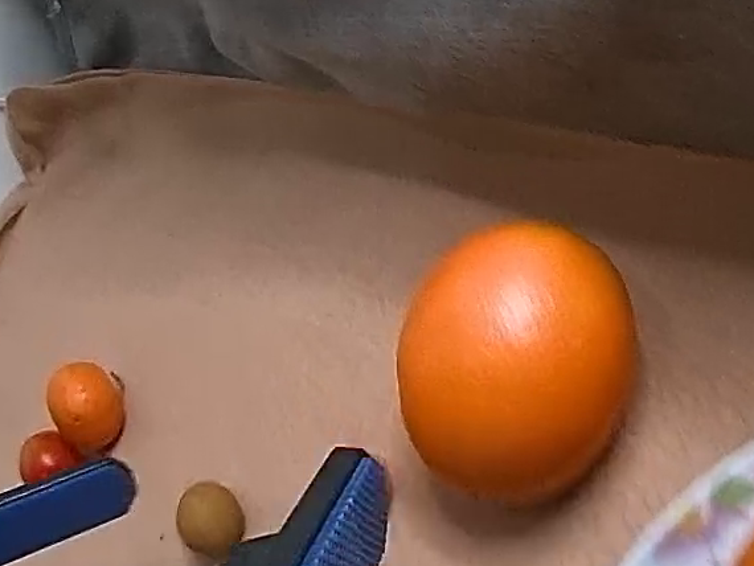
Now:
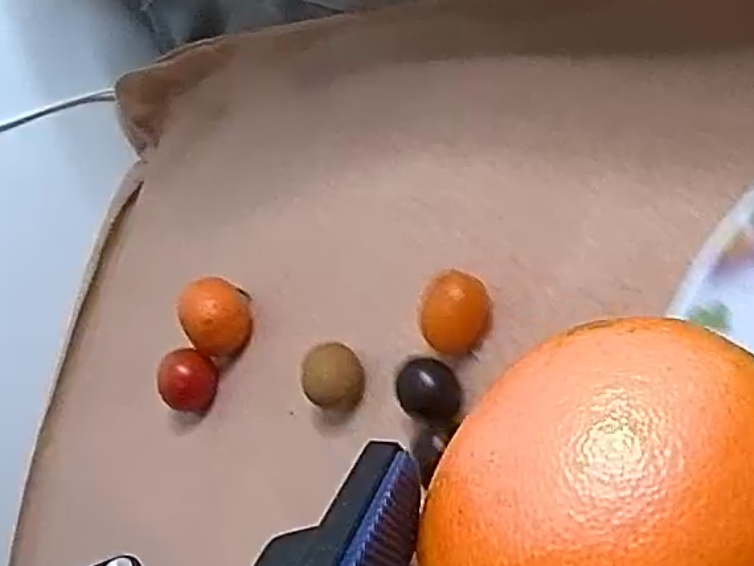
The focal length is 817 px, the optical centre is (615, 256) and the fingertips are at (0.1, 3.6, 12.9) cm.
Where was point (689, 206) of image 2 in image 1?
[631, 433]
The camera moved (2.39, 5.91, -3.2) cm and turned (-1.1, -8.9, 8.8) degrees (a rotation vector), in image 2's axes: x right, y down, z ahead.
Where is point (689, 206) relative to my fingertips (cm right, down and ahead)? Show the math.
Same point in image 1: (631, 433)
Lens distortion: small
Corrected for the turn = (631, 433) rotated by (1.1, 8.9, -8.8) degrees = (785, 405)
Disparity in y = 405 − 206 = 199 px
Pixels from centre = 405 − 256 = 149 px
Depth = (focal length × move down − pixels from centre × move ahead) / disparity = (817 × 5.91 − 149 × (-3.2)) / 199 = (4828.47 − (-476.8)) / 199 = 5305.27 / 199 = 26.7 cm
Right of the camera = (x − centre x) × depth / focal length = (689 − 615) × 26.7 / 817 = 2.4 cm
Down from the camera = (y − centre y) × depth / focal length = (206 − 256) × 26.7 / 817 = -1.6 cm
Offset = (right, down, depth) − fingertips = (2.4, -1.6, 26.7) − (0.1, 3.6, 12.9) = (2.3, -5.2, 13.8) cm
Between the fingers? no
